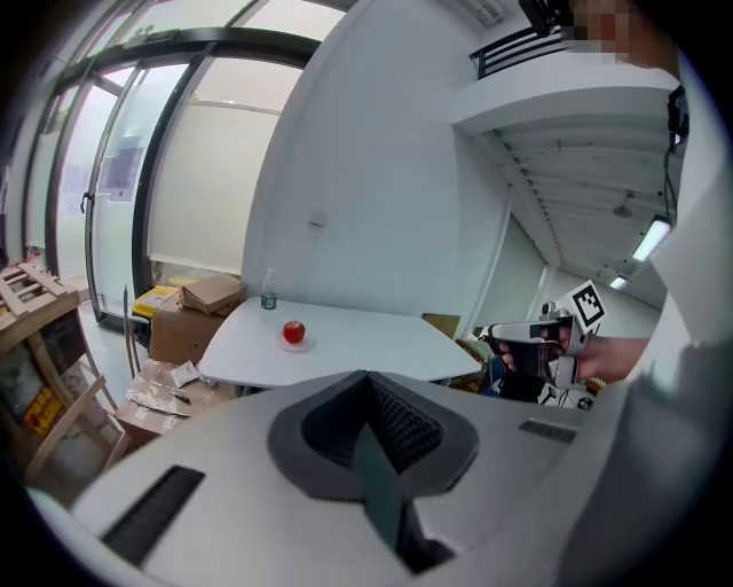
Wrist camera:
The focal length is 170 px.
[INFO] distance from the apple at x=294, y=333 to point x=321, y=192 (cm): 74.0
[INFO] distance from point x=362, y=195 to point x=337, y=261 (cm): 42.4
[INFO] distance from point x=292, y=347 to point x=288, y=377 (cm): 13.2
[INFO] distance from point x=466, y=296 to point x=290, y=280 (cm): 169.1
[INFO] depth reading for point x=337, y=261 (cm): 101.2
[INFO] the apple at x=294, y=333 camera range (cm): 56.3
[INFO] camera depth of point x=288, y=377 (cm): 42.8
